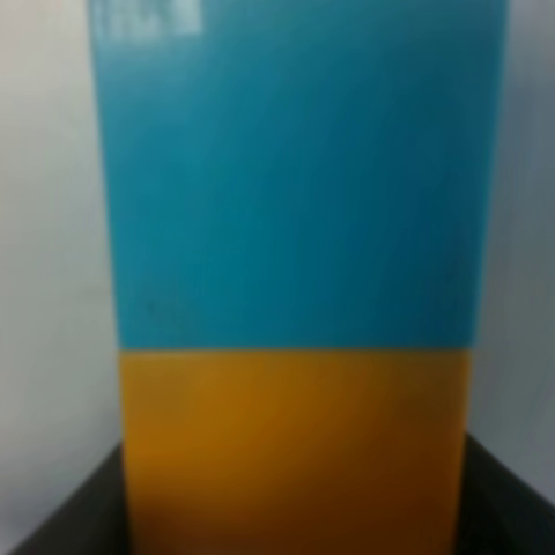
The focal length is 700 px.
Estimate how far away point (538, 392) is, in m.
0.123
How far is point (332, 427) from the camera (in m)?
0.082
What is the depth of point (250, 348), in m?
0.079
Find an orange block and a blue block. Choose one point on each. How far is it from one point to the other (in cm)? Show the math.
Orange block: at (294, 450), depth ≈ 8.3 cm
Blue block: at (294, 174), depth ≈ 7.2 cm
Difference in the image plane ≈ 3.1 cm
Depth difference = 8.3 - 7.2 = 1.1 cm
Total distance = √(difference in the image plane² + depth difference²) = √(3.1² + 1.1²) = 3.3 cm
